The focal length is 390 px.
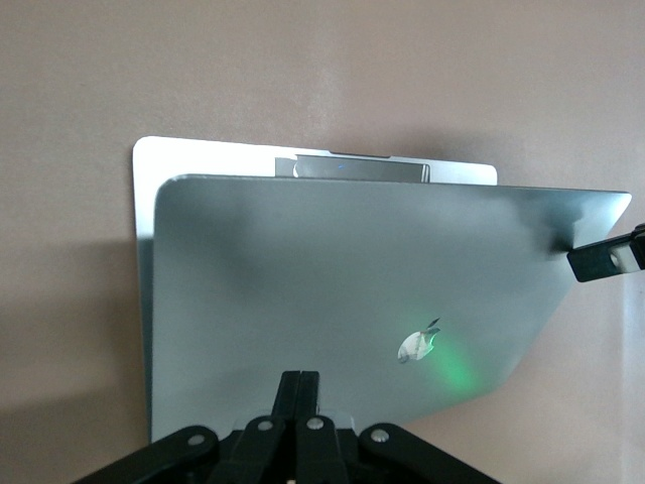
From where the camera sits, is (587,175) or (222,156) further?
(587,175)

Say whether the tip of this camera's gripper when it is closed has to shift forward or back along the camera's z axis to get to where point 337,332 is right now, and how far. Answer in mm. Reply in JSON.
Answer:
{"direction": "forward", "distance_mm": 50}

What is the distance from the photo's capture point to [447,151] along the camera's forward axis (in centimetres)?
33.3

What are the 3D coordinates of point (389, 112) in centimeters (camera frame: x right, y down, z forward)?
(4.9, -10.3, 30.0)

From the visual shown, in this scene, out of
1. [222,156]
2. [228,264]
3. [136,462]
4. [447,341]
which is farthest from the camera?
[447,341]

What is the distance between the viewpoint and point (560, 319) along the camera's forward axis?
16.63 inches

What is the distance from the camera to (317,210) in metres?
0.166

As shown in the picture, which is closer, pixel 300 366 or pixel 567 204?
pixel 300 366

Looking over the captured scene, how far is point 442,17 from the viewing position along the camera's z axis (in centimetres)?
32.0

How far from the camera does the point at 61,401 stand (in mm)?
204

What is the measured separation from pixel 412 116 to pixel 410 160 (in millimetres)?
37

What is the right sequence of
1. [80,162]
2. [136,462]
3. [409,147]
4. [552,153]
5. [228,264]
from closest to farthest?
[136,462] → [228,264] → [80,162] → [409,147] → [552,153]

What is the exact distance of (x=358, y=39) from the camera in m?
0.283

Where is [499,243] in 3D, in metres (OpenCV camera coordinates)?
(0.105, -0.002, 0.234)

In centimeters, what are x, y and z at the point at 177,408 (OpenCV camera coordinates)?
(-7.6, 8.3, 19.9)

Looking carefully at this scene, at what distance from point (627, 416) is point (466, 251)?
19.14 inches

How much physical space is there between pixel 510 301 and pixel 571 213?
7.4 centimetres

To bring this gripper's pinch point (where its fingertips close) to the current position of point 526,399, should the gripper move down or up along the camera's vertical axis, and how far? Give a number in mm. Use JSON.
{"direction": "down", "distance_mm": 98}

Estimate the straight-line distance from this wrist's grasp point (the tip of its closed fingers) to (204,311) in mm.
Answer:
55

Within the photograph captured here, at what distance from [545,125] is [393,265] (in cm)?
30.0

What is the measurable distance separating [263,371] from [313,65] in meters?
0.201

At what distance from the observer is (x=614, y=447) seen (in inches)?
19.78

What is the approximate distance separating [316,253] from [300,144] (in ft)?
0.375

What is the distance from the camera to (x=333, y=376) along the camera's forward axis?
0.776 ft

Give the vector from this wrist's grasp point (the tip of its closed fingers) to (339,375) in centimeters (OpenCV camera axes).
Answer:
(1.9, 1.7, 7.4)

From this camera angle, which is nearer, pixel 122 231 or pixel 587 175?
pixel 122 231

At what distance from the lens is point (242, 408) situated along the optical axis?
219 millimetres
